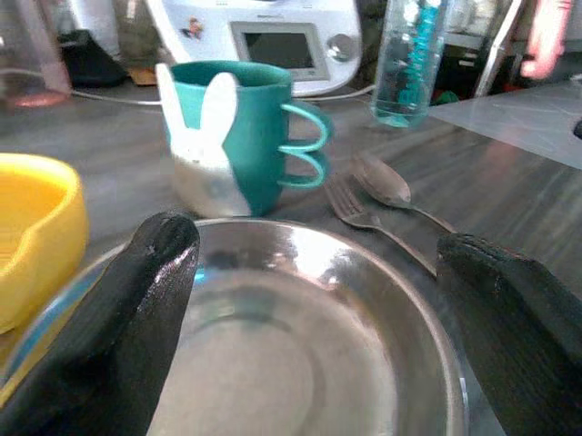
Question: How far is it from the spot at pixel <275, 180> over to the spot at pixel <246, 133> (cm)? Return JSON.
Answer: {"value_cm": 3.9}

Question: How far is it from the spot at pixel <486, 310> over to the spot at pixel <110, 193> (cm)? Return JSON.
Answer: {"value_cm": 27.2}

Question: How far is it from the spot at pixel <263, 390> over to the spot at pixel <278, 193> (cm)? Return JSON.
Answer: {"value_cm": 12.9}

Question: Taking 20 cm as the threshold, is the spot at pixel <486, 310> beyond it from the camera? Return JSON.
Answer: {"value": false}

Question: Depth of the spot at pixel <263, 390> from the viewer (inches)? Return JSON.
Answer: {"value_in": 6.2}

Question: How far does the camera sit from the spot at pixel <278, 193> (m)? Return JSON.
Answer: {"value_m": 0.249}

